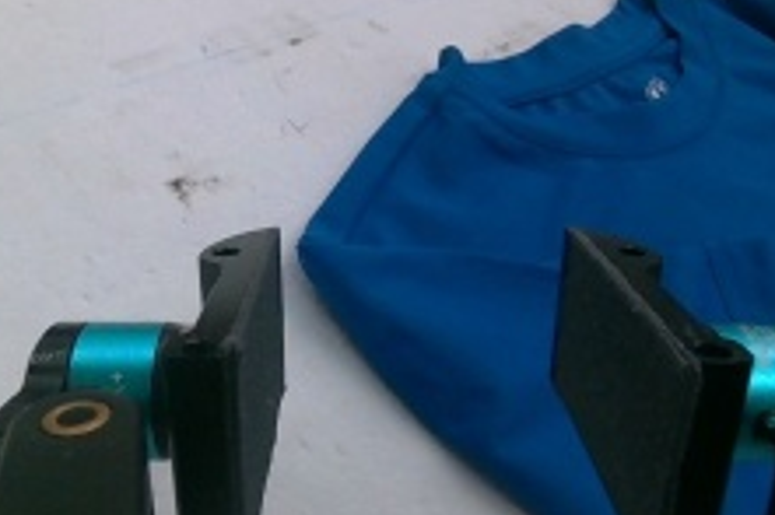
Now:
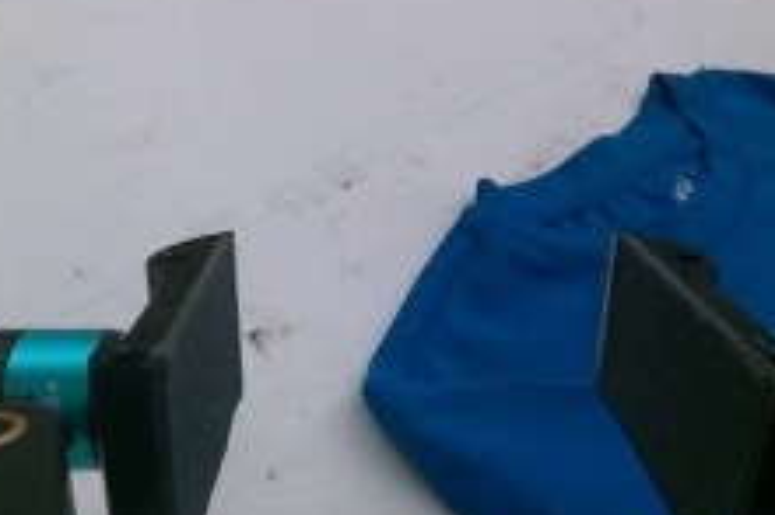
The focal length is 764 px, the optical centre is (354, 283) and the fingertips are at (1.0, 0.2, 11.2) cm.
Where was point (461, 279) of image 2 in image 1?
[415, 148]
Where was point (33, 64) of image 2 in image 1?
out of view
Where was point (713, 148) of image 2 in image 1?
[688, 53]
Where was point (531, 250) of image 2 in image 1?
[493, 126]
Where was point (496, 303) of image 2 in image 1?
[451, 175]
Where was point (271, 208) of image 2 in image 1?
[208, 54]
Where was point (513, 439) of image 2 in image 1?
[461, 313]
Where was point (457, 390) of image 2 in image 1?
[403, 256]
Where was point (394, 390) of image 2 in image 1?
[334, 252]
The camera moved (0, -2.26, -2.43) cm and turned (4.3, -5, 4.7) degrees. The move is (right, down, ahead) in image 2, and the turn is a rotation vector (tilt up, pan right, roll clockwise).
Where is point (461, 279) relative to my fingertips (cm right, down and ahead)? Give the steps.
Match in image 1: (415, 148)
Lens distortion: small
With the camera's turn undone = (415, 148) rotated by (-4.3, 5, -4.7) degrees = (473, 198)
Parallax in y = 198 - 279 = -81 px
Pixels from centre = 198 - 283 = -85 px
Depth = (focal length × move down - pixels from centre × move ahead) / parallax = (764 × (-2.26) - (-85) × (-2.43)) / (-81) = (-1726.64 - 206.55) / (-81) = -1933.19 / (-81) = 23.9 cm
Right of the camera = (x - centre x) × depth / focal length = (461 - 354) × 23.9 / 764 = 3.3 cm
Down from the camera = (y - centre y) × depth / focal length = (279 - 283) × 23.9 / 764 = -0.1 cm
From the fingertips = (right, down, depth) - fingertips = (3.3, -0.1, 23.9) - (1.0, 0.2, 11.2) = (2.3, -0.3, 12.7) cm
Between the fingers? no
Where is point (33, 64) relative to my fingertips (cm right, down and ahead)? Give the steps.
Match in image 1: out of view, so can't triangulate
Depth by eye ≈ 30.0 cm
Right of the camera = (x - centre x) × depth / focal length = (33 - 354) × 30.0 / 764 = -12.6 cm
Down from the camera = (y - centre y) × depth / focal length = (64 - 283) × 30.0 / 764 = -8.6 cm
From the fingertips = (right, down, depth) - fingertips = (-12.6, -8.6, 30.0) - (1.0, 0.2, 11.2) = (-13.6, -8.8, 18.8) cm
Between the fingers? no
